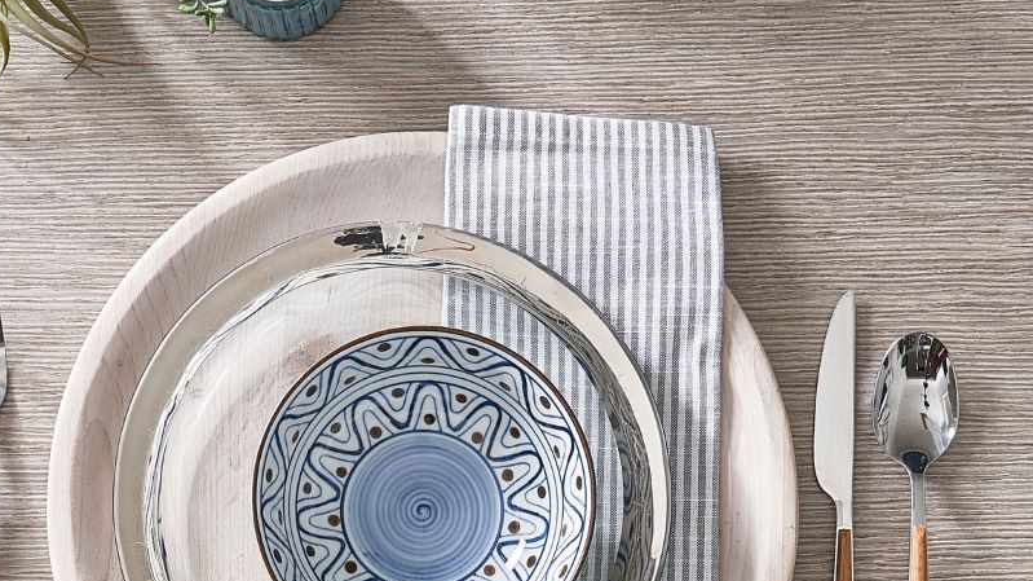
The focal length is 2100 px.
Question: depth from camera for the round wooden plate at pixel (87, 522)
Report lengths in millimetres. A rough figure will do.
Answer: 1014 mm.

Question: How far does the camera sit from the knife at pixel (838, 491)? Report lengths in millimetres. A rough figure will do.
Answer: 1027 mm.

